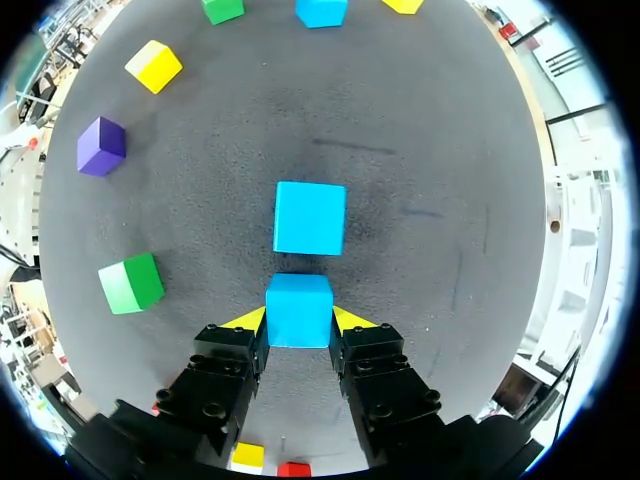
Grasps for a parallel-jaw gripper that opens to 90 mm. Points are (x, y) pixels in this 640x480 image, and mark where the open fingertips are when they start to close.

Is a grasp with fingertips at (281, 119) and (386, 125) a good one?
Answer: No

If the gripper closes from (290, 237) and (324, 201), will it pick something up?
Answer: No

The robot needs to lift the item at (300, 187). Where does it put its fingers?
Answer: [[256, 218], [355, 220]]

